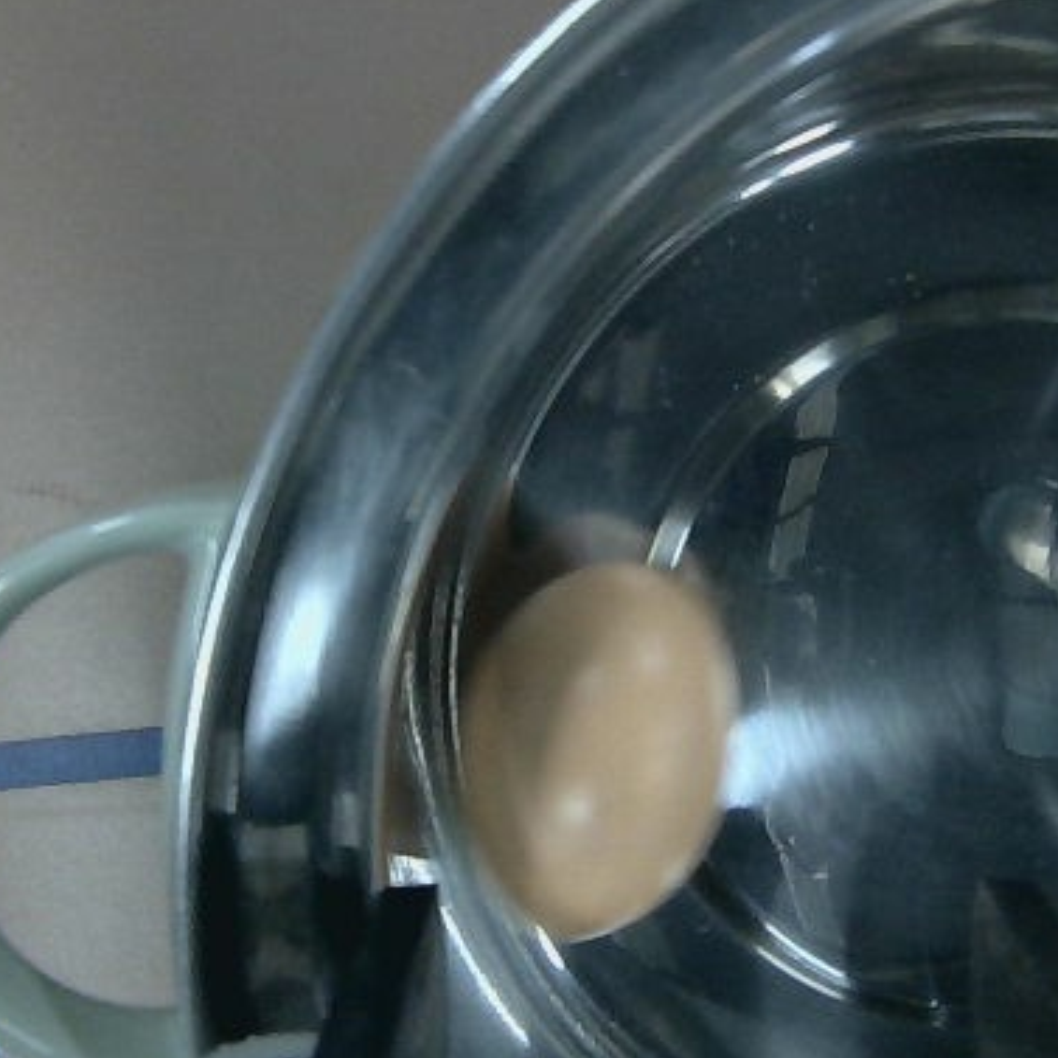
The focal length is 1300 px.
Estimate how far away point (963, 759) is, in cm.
23.8
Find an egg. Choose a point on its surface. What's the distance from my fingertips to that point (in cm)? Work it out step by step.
Where the fingertips would meet: at (700, 951), depth ≈ 16.0 cm
Egg: at (601, 691), depth ≈ 19.2 cm
Ahead = object depth − fingertip depth = 19.2 − 16.0 = 3.2 cm
Right of the fingertips ≈ -1.2 cm
Down from the fingertips ≈ -2.7 cm
Total distance = √(ahead² + right² + down²) = √(3.2² + (-1.2)² + (-2.7)²) = 4.4 cm
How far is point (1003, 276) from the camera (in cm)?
22.7
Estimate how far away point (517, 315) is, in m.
0.139
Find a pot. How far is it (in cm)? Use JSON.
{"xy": [969, 248], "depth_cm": 22.5}
